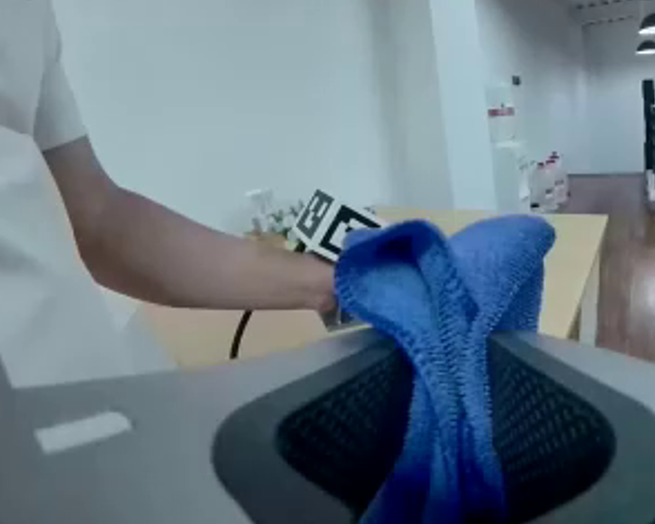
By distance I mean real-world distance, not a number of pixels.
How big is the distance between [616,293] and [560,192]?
5.802ft

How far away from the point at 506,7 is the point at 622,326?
2834 millimetres

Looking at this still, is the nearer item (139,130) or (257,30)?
(139,130)

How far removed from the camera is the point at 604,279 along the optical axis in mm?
1603

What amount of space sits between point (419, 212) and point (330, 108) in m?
0.565

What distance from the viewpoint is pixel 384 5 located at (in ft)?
4.381

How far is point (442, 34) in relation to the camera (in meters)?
1.279

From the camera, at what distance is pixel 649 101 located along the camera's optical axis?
2353mm

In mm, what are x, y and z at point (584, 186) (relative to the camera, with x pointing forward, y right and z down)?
(3207, 3072, -785)

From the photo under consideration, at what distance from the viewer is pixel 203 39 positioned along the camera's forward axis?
0.955m

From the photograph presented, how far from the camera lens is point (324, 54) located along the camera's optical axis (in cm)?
122.3

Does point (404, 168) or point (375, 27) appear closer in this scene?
point (375, 27)

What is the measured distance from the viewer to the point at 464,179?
1565 mm

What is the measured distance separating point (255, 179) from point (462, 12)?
1379 mm

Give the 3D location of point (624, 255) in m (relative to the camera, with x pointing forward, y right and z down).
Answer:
(1.718, 1.954, 0.081)

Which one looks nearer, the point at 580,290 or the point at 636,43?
the point at 580,290

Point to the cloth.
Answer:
[440, 308]

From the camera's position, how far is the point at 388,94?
147.7 centimetres
